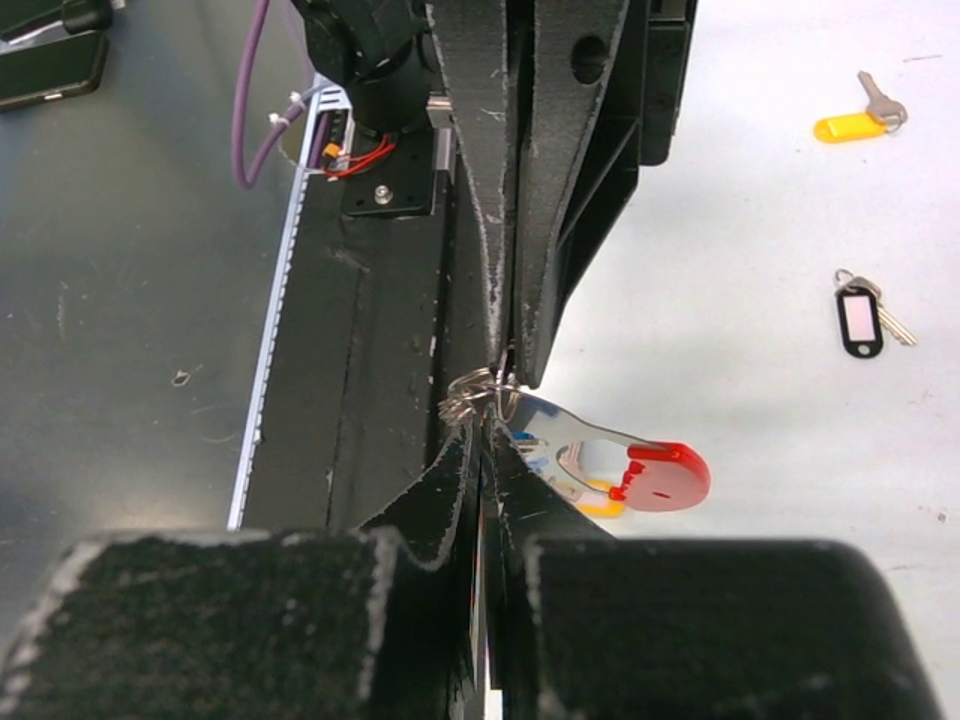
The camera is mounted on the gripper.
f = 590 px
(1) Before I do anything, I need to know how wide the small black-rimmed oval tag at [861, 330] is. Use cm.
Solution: 2.3cm.
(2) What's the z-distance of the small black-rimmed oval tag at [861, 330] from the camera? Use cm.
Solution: 35.6cm.
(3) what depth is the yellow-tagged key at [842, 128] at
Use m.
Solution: 0.413m.
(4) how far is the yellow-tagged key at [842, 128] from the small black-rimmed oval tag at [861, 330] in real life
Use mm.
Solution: 160mm.
